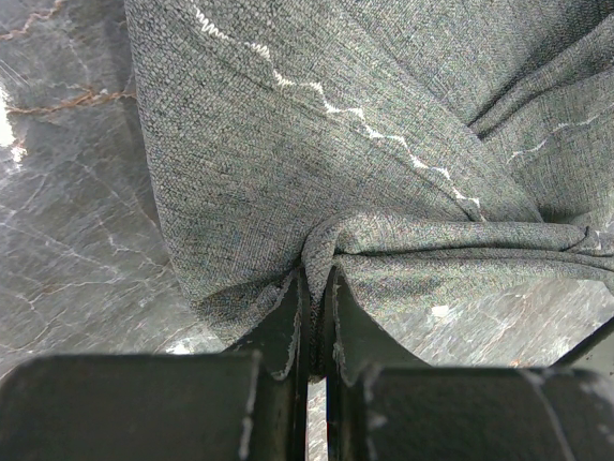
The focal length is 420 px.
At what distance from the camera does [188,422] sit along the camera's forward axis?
0.104 feet

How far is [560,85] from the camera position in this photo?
6.56 inches

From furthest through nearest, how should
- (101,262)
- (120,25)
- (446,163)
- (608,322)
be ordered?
1. (608,322)
2. (446,163)
3. (101,262)
4. (120,25)

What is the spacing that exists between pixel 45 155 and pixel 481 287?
162mm

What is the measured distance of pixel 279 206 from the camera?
14.3 cm

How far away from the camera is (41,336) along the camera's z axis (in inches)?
5.12

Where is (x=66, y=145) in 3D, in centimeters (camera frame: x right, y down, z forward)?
(-6.2, -2.2, 11.1)

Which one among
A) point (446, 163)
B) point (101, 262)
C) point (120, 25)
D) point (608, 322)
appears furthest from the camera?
point (608, 322)

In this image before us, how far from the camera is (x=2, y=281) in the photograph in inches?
4.66

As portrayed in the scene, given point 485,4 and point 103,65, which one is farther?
point 485,4

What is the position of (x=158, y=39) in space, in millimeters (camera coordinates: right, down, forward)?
(-37, -47, 104)

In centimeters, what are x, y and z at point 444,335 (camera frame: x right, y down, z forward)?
(7.6, 5.8, 23.0)

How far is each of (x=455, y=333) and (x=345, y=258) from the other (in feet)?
0.401

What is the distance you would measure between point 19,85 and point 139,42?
3.0 centimetres

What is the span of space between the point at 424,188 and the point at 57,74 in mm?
124

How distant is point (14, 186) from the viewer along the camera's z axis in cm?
11.0

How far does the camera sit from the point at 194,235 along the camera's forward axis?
0.134 meters

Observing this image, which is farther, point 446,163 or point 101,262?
point 446,163

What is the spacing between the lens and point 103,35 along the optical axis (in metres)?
0.104

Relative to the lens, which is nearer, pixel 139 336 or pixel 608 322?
pixel 139 336

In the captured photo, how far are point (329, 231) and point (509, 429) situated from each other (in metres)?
0.113

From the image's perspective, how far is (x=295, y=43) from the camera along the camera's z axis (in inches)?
4.70

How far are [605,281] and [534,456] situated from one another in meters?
0.226
